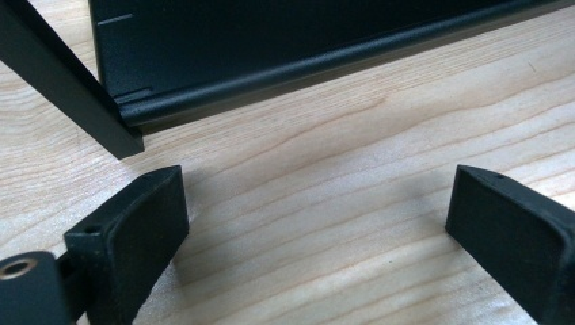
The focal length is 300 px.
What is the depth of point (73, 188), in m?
0.122
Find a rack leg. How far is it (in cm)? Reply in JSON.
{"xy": [69, 88], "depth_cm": 8.7}
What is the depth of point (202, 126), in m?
0.135
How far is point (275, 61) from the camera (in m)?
0.133
